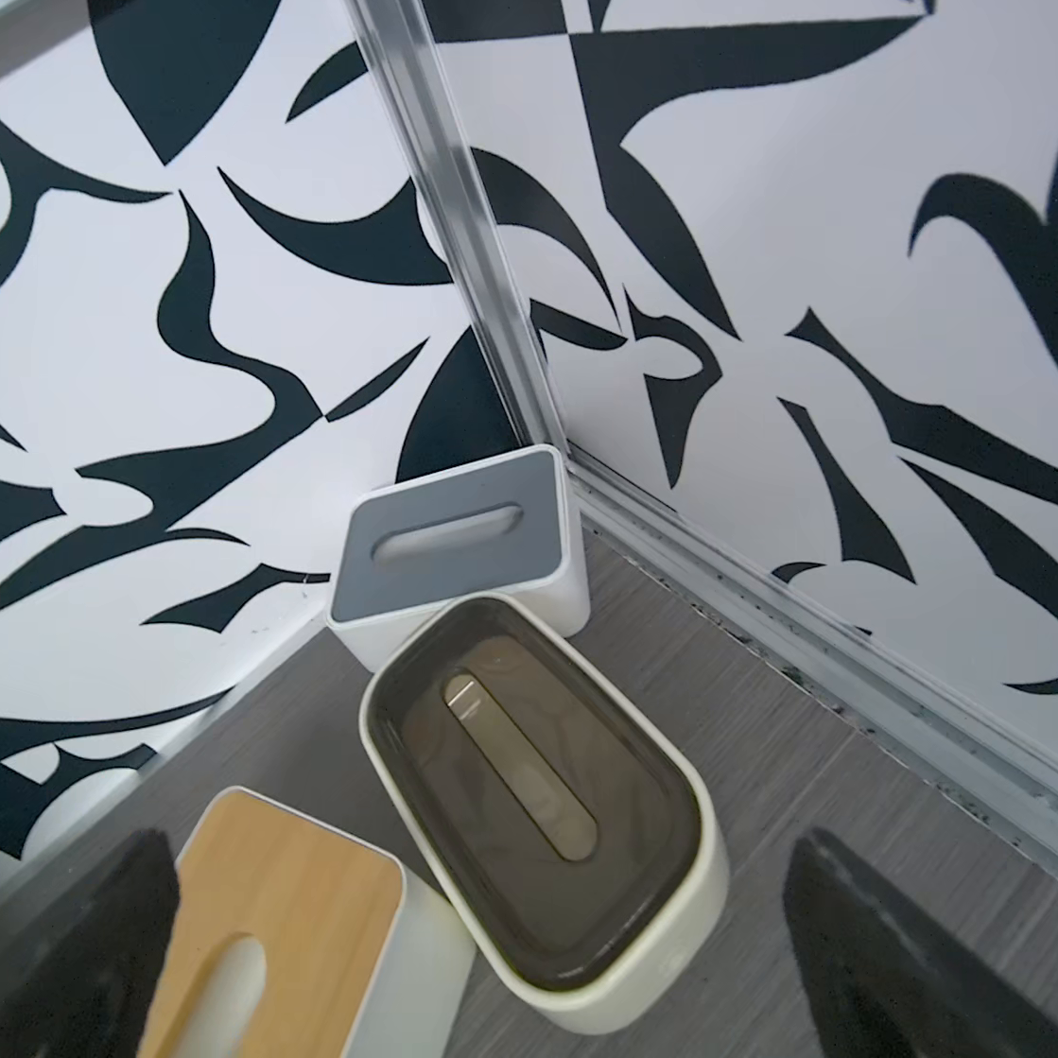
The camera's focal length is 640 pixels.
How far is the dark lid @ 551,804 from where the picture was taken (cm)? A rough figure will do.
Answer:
The depth is 30cm.
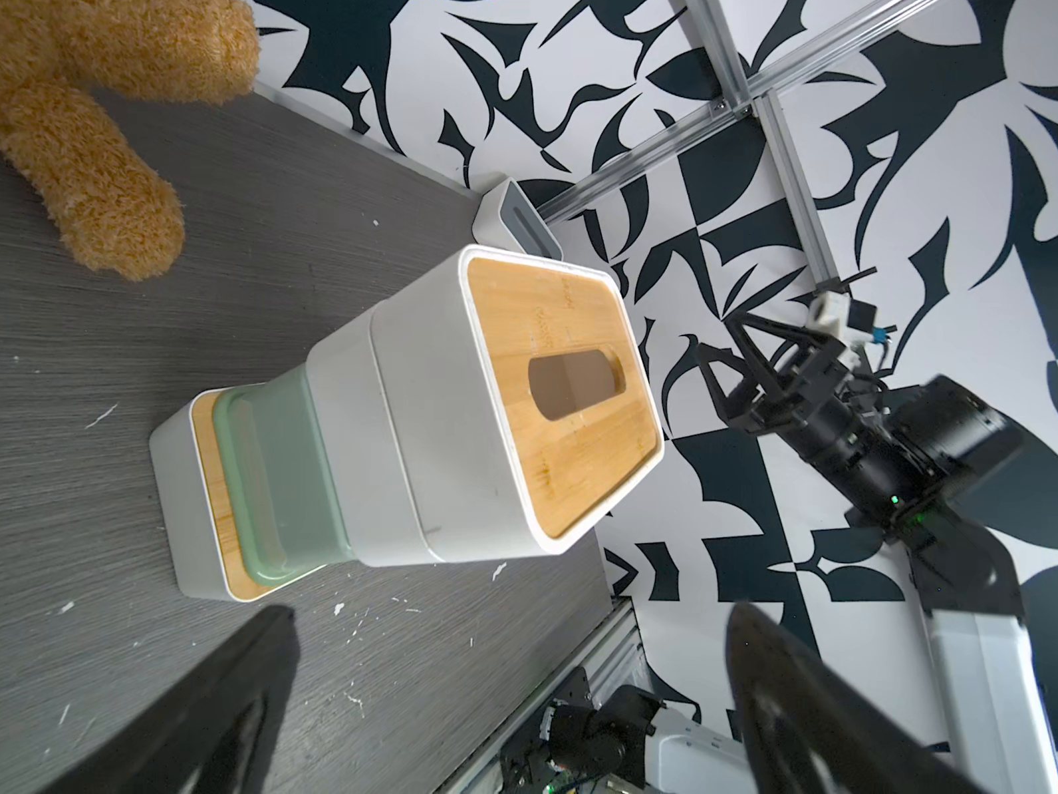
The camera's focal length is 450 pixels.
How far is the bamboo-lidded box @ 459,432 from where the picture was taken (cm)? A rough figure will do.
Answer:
The depth is 18cm.
